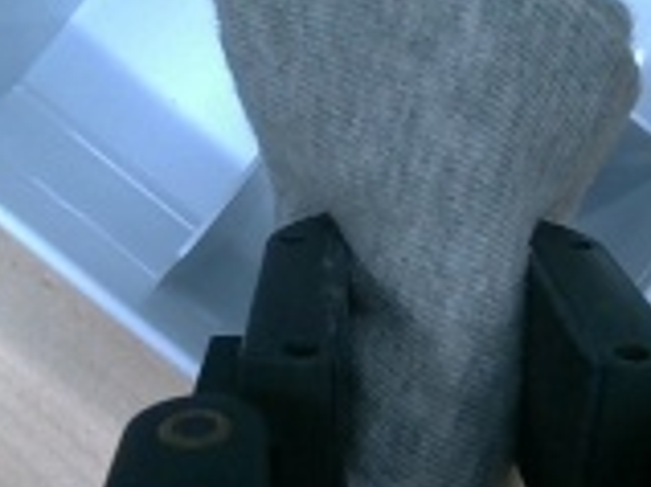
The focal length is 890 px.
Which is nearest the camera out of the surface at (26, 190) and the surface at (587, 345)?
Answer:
The surface at (587, 345)
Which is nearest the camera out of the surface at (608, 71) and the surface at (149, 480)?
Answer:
The surface at (149, 480)
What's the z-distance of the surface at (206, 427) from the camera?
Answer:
0.07 meters
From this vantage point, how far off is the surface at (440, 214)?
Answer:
0.09 meters
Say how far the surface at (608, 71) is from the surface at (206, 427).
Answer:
0.06 meters
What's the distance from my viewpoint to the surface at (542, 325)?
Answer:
0.09 meters
